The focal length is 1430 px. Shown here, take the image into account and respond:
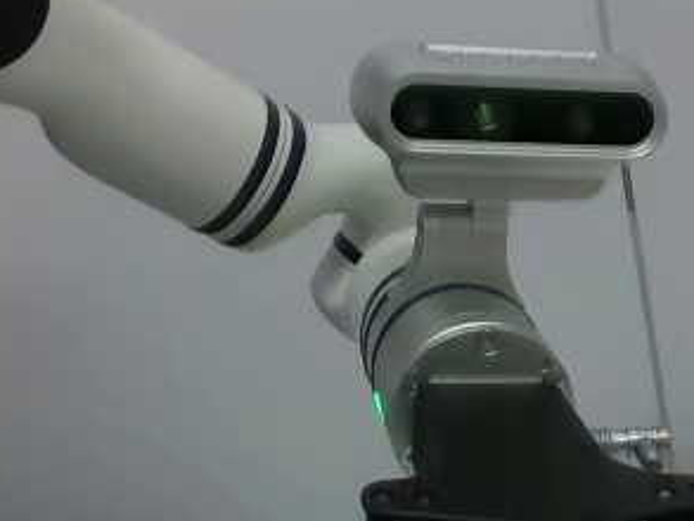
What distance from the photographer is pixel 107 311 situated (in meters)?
0.859

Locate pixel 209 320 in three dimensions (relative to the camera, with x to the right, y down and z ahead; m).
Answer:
(-0.081, 0.036, 0.861)

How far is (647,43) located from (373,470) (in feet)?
0.993

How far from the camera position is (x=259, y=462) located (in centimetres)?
87.3

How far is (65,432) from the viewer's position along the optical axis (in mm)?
869

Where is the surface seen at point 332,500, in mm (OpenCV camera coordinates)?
(-9, 148, 876)

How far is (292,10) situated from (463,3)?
96 millimetres

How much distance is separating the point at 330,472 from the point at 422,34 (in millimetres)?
267

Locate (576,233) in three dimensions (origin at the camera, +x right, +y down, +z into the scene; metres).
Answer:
(0.137, -0.017, 0.853)

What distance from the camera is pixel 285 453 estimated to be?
0.872 m

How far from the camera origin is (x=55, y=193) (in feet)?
2.788

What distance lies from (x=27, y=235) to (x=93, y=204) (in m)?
0.042

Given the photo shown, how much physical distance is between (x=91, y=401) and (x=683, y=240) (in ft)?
1.201

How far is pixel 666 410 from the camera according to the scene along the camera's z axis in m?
0.866

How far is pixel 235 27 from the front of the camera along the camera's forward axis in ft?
2.716

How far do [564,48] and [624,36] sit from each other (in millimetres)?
35

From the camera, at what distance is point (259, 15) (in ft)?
2.713

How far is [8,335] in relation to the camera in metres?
0.861
